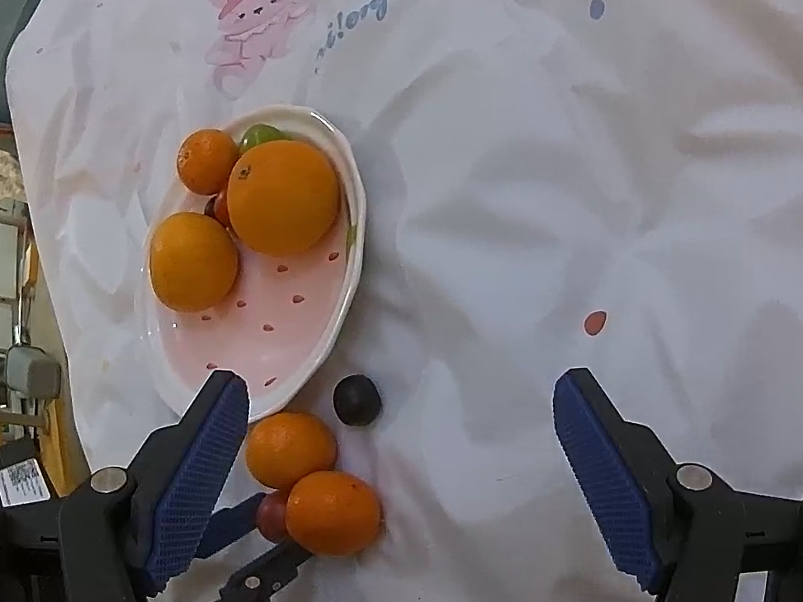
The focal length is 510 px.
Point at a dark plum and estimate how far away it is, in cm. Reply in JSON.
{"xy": [356, 400], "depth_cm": 23.0}
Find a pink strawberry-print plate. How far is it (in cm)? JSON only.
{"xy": [289, 349], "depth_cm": 27.2}
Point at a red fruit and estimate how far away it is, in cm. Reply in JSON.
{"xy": [272, 515], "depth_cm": 22.5}
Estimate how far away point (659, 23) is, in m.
0.175
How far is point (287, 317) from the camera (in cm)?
28.3
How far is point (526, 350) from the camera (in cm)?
18.9
